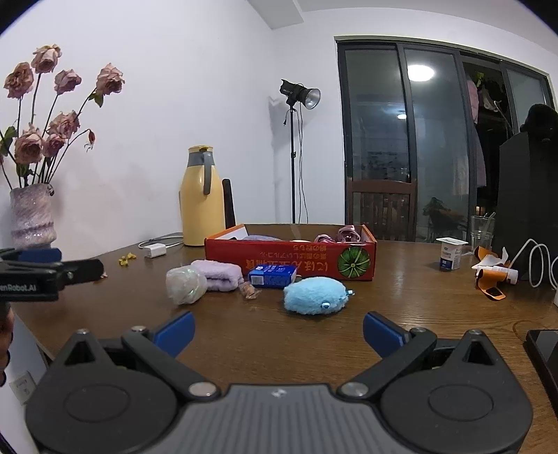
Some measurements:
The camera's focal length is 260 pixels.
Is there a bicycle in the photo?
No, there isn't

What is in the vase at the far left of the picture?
Pink flowers

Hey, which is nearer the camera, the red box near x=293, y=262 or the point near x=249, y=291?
the point near x=249, y=291

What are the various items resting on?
A brown wooden table

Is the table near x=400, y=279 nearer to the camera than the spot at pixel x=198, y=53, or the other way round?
the table near x=400, y=279

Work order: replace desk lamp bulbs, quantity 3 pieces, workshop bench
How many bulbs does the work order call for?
3 pieces

